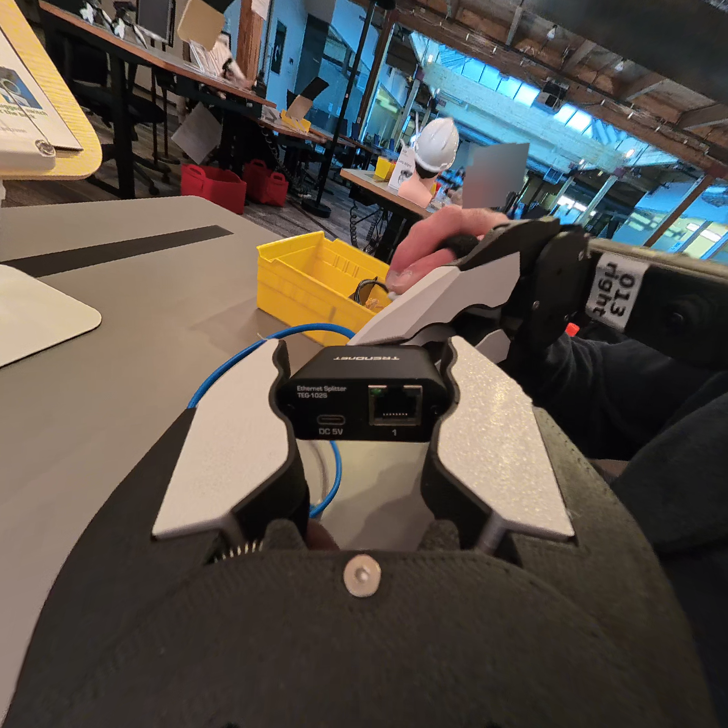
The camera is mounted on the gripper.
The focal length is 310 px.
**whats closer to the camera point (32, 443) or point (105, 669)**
point (105, 669)

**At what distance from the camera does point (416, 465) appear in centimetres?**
38.5

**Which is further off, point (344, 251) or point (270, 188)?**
point (270, 188)

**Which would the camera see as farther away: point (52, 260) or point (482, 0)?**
point (482, 0)

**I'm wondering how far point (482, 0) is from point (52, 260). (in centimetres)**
740.3

